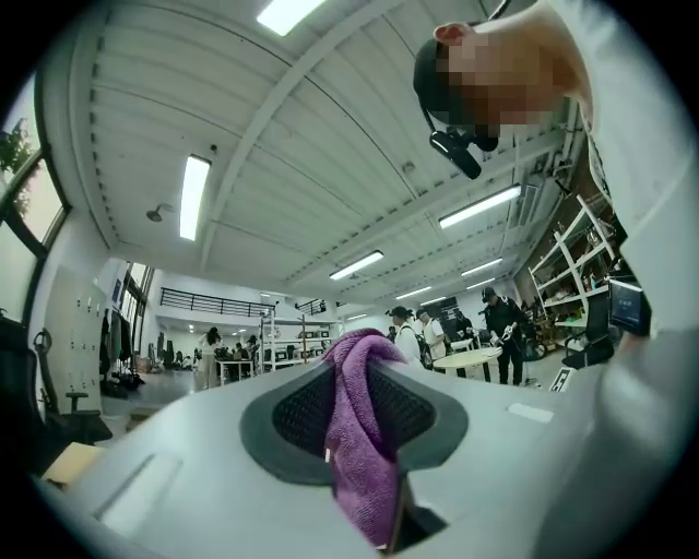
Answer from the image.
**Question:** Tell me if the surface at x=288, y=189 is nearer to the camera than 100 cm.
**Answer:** Nope

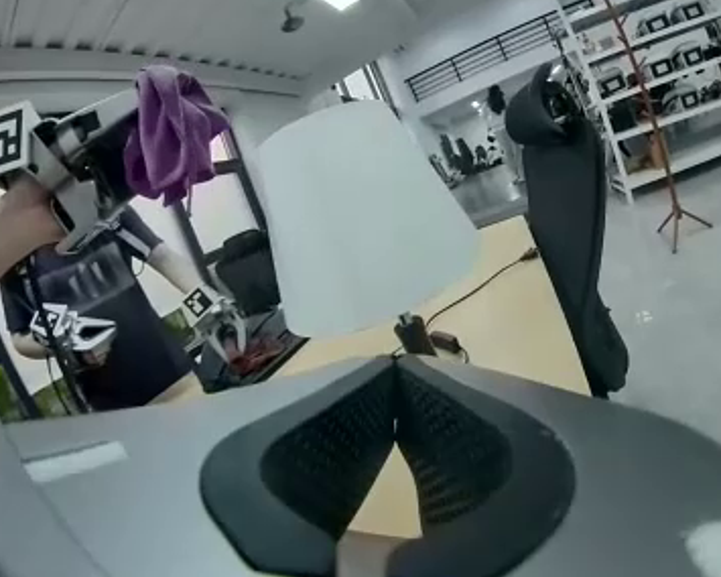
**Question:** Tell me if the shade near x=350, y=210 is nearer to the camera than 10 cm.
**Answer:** Nope

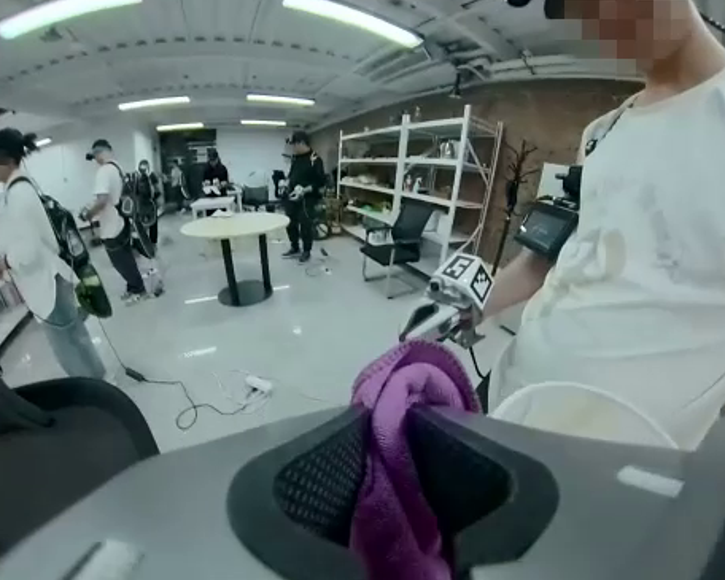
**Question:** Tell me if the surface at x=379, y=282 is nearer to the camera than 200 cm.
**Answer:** Nope

